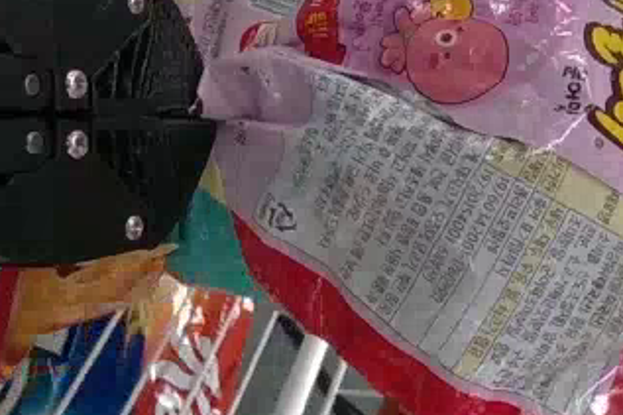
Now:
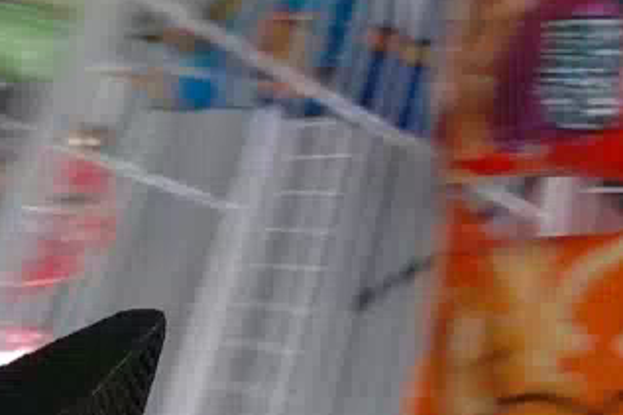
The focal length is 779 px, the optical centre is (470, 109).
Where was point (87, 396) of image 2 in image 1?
on the gripper
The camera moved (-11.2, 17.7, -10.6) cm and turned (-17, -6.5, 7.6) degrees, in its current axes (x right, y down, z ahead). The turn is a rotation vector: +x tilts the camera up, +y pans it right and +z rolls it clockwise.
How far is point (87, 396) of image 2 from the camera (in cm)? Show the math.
Same point in image 1: it moves with the camera, so can't triangulate
Estimated depth: about 12.3 cm
